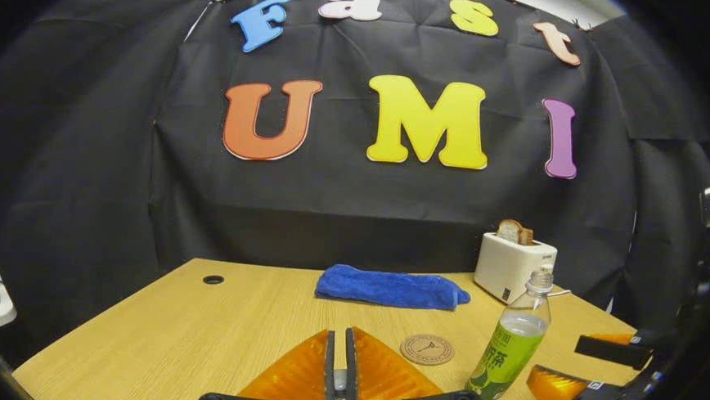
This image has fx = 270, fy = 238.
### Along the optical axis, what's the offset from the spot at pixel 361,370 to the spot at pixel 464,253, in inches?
Depth difference is 22.4 in.

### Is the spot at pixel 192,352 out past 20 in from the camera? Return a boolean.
false

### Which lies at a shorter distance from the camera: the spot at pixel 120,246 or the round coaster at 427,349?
The nearer one is the round coaster at 427,349.

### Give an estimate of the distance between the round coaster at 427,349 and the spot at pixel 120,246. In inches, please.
About 33.0 in, straight-line.

